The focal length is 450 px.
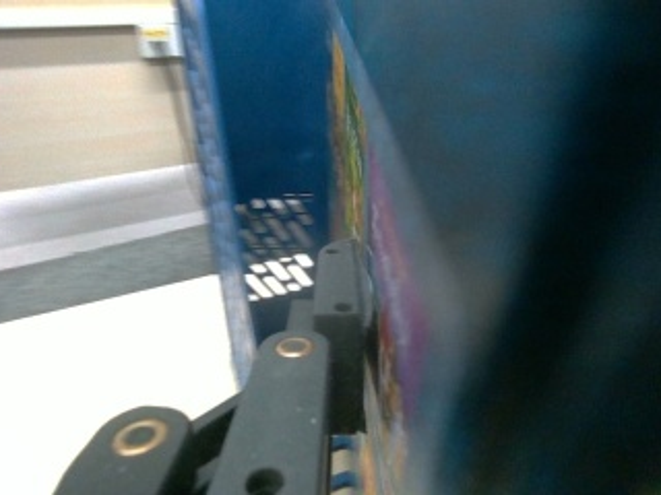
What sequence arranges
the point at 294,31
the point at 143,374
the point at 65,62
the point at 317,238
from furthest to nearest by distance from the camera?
1. the point at 65,62
2. the point at 143,374
3. the point at 317,238
4. the point at 294,31

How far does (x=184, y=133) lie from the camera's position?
145.5 cm

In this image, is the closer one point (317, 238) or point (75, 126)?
point (317, 238)

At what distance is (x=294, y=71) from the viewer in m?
0.252

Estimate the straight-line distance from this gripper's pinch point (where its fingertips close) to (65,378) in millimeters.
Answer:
318

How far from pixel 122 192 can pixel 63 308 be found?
0.486 meters

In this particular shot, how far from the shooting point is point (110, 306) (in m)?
0.395

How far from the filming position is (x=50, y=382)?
332 mm

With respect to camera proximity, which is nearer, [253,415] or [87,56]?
[253,415]

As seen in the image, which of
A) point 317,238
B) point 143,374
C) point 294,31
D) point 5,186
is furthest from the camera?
point 5,186

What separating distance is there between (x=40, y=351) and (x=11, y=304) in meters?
1.194

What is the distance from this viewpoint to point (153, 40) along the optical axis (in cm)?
126.2

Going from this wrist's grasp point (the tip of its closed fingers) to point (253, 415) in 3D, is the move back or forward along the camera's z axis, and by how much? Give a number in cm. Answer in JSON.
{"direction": "back", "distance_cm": 5.2}

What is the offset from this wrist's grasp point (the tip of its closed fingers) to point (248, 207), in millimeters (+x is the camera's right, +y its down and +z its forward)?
(-64, -33, 177)

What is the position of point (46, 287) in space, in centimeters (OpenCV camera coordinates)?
(-86.8, 12.3, 138.0)

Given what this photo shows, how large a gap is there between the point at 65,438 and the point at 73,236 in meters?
1.475

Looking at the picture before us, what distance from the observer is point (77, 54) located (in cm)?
120.9

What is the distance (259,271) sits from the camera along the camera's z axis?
31.6 cm

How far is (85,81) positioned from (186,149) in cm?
34.4

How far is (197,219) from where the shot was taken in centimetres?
170.4

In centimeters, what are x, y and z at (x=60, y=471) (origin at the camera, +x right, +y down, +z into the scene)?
(-16.9, 14.0, 28.2)

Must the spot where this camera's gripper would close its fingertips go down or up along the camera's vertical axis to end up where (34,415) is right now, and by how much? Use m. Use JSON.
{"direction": "down", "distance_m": 0.109}

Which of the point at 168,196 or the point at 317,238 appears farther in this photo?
the point at 168,196

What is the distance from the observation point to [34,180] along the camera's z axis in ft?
4.415

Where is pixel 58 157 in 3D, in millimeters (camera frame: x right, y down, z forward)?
(-806, -267, 1340)

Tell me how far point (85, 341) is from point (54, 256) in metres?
1.356

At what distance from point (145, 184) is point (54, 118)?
368mm
